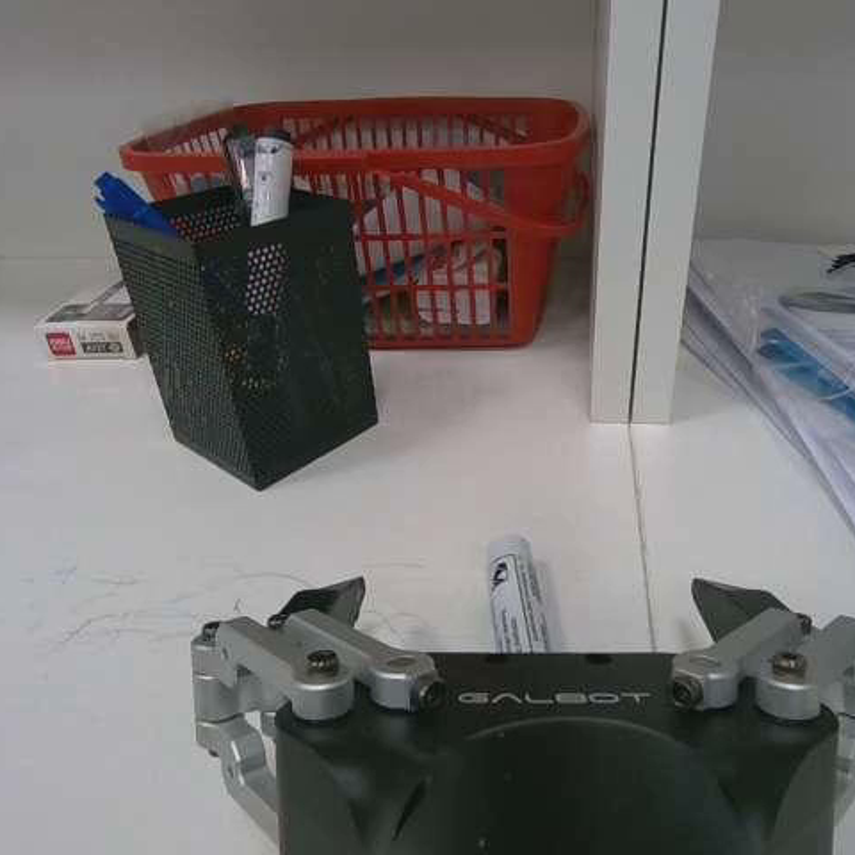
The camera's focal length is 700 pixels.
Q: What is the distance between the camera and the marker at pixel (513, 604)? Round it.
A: I'd say 0.22 meters.
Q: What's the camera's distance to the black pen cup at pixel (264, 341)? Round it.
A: The camera is 0.28 meters from the black pen cup at pixel (264, 341).
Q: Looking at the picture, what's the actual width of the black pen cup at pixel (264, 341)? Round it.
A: Around 0.10 meters across.
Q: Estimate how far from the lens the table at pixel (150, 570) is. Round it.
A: Approximately 0.26 meters.
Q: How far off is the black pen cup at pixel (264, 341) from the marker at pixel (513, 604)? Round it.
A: Around 0.15 meters, point to point.
